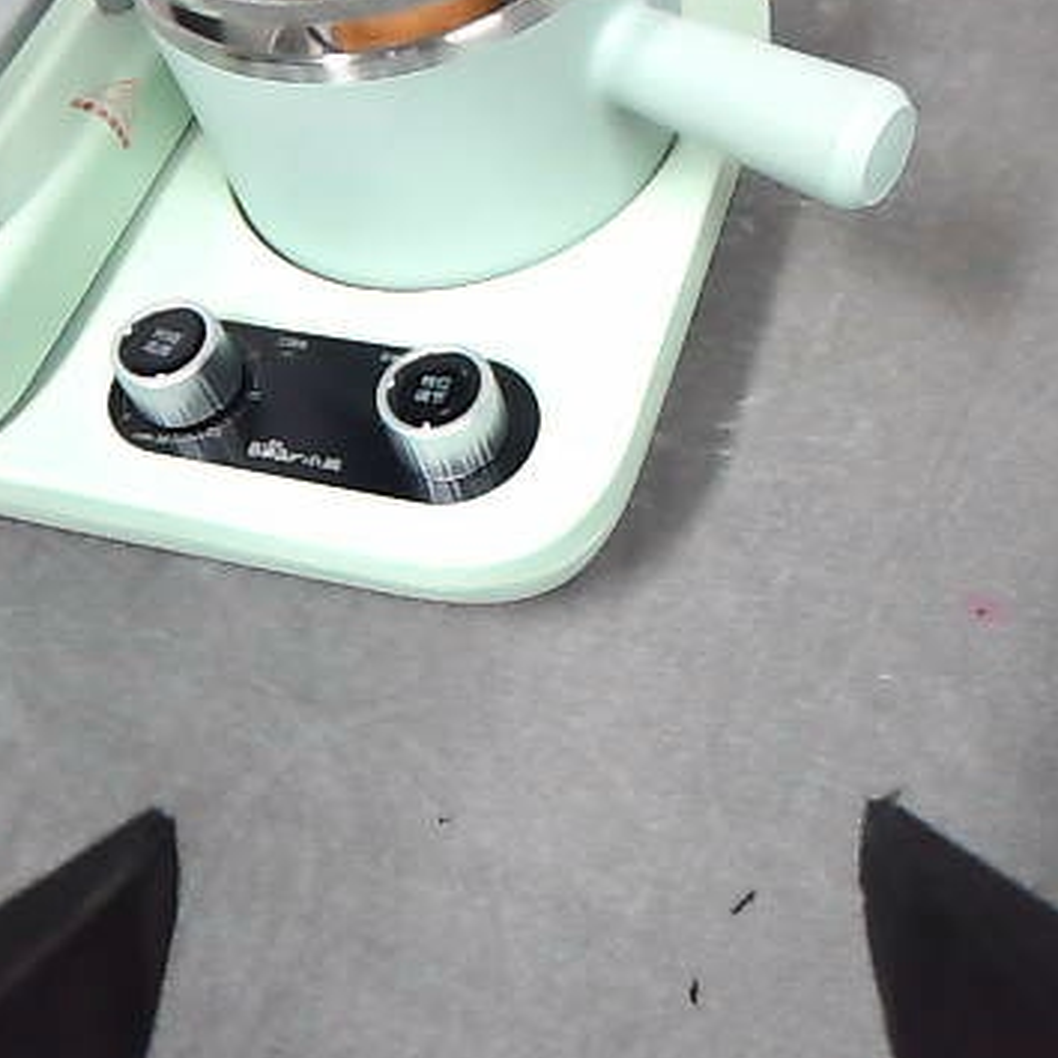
the knob at (440,398) grip opening ... 3.5 centimeters
range to the knob at (440,398) ... 36.2 centimeters
